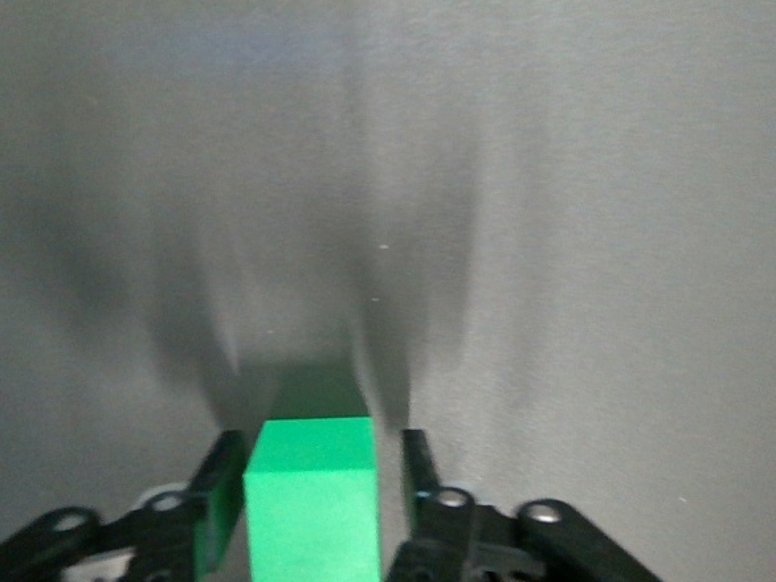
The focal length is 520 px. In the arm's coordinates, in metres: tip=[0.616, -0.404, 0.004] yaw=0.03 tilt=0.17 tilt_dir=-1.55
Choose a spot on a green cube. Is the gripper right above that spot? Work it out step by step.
Green cube: pixel (313, 500)
Spot straight below the gripper: (324, 479)
Gap right in the picture ≈ -0.001 m
Gap up in the picture ≈ 0.013 m (as if seen from straight overhead; perspective puts the point's pixel below the landing spot)
Picture right, in the arm's axes = (cos(yaw), sin(yaw)) = (cos(0.03), sin(0.03)) = (1.000, 0.030)
Picture up, in the arm's axes = (-sin(yaw), cos(yaw)) = (-0.030, 1.000)
Move = gap right × picture right + gap up × picture up = -0.001 × (1.000, 0.030) + 0.013 × (-0.030, 1.000) = (-0.001, 0.013) m
Target = tip + move = (0.616, -0.404) + (-0.001, 0.013) = (0.615, -0.391) m
Distance to move = √((-0.001)² + 0.013²) = 0.013 m
Lined up (within 0.02 m)? 0.013 < 0.02, so yes
